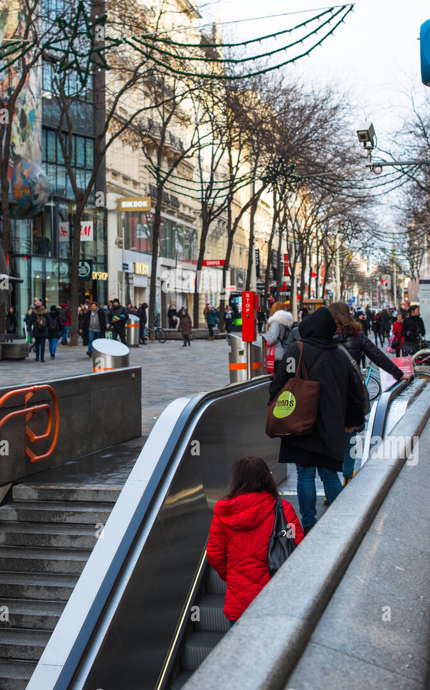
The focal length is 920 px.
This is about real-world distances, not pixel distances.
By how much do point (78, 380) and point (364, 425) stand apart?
4.61 metres

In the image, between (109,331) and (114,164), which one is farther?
(114,164)

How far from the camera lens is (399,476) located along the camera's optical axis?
482 centimetres

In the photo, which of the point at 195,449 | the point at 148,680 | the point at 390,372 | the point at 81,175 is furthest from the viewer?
the point at 81,175

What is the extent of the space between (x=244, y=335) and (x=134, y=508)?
376 inches

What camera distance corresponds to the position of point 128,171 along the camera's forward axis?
180ft

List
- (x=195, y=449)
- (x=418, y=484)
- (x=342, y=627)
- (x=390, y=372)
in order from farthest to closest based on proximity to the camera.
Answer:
(x=390, y=372) > (x=195, y=449) > (x=418, y=484) > (x=342, y=627)

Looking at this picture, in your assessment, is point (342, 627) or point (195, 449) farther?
point (195, 449)

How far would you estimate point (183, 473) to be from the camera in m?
6.80

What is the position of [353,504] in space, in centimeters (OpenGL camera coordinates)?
(61, -70, -408)

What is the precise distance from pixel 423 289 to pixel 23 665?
82.2 ft

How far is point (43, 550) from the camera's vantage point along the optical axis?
28.5ft

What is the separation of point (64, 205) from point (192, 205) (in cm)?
2695

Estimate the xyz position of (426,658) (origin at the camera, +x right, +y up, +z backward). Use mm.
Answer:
(627, -927, -2773)

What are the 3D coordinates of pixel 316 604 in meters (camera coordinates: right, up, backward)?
(0.32, -0.82, -2.95)

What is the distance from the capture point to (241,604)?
4796mm

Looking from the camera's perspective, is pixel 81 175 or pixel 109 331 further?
pixel 81 175

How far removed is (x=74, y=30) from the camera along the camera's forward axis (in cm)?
1281

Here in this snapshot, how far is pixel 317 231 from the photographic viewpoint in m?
66.1

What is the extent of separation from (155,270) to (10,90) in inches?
385

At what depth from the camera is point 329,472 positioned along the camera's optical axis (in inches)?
263

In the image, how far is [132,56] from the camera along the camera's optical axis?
38342 mm

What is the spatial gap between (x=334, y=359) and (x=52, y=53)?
36.1m
